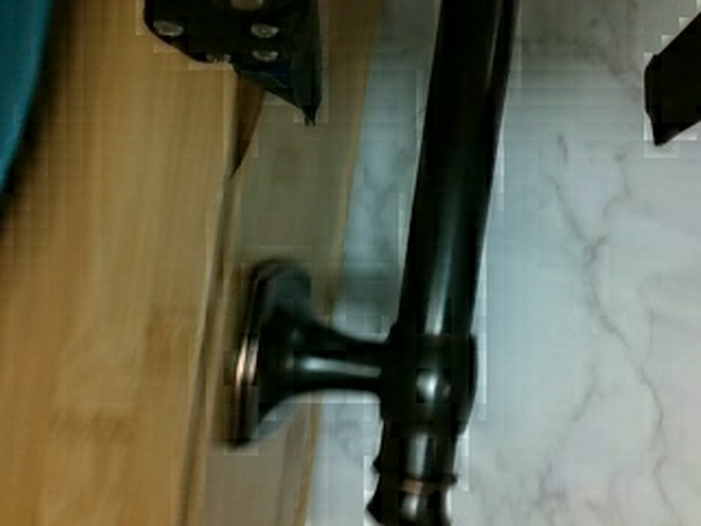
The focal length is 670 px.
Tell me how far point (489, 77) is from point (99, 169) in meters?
0.105

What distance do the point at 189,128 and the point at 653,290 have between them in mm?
186

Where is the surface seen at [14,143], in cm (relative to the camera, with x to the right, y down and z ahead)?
(-7.3, -2.6, 14.6)

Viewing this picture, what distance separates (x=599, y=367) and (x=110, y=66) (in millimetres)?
203

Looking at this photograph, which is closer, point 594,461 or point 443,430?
point 443,430

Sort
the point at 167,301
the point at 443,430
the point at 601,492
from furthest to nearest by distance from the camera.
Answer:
the point at 601,492 > the point at 443,430 > the point at 167,301

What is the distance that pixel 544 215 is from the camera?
10.49 inches

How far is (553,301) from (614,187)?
5.0 centimetres

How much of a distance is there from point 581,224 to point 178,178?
0.166 m

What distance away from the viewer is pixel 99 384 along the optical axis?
16.5 centimetres

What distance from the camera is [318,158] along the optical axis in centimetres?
22.8

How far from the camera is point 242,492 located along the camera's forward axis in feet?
0.659

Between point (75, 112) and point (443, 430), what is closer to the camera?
point (75, 112)

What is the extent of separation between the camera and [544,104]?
0.266 meters

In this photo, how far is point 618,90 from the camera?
260 mm

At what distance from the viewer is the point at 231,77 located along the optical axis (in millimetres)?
158

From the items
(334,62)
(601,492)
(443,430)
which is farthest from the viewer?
(601,492)

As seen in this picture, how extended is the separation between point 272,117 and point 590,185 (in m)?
0.139

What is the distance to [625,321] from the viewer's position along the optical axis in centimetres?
26.0

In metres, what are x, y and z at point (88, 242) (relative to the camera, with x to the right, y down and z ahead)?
(-0.064, -0.005, 0.166)

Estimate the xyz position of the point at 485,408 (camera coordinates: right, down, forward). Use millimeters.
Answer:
(54, 58, 272)

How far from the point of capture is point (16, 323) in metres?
0.171

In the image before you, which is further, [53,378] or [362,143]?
[362,143]
